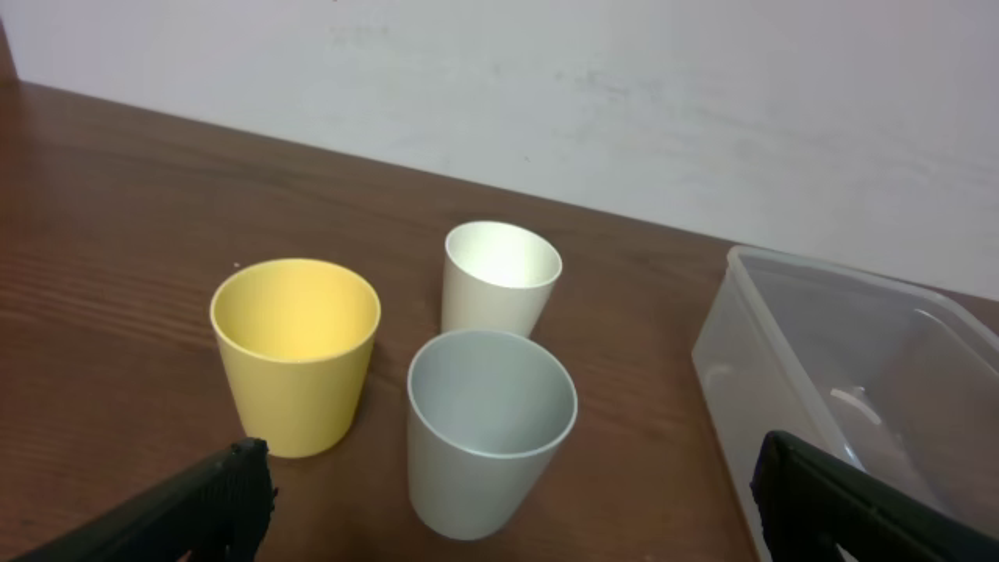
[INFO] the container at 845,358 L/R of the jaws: right
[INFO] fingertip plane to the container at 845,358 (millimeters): 271
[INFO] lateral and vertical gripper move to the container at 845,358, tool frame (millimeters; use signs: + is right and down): 279, 164
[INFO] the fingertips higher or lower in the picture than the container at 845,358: lower
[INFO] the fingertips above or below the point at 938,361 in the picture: below
